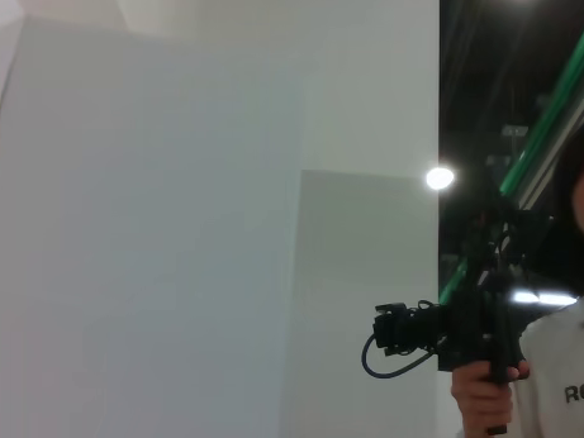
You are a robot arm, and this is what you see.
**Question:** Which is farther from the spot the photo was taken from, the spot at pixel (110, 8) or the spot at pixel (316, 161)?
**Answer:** The spot at pixel (316, 161).

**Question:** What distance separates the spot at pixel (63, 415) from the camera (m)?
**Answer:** 0.80 m.

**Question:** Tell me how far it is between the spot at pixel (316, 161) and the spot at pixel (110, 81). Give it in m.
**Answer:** 1.24 m.

